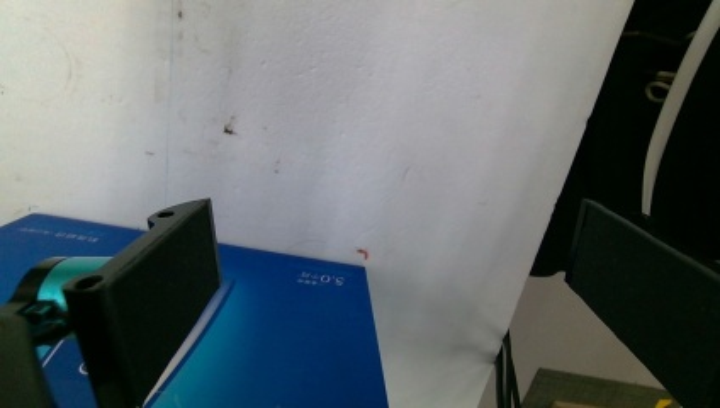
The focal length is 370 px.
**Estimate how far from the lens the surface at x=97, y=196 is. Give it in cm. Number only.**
26.0

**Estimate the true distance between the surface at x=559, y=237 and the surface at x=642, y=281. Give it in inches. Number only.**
15.9

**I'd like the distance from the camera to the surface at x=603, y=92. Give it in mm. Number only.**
369

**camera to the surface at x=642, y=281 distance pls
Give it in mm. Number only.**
75

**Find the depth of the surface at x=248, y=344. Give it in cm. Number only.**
18.5

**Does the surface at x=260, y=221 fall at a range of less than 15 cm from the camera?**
no

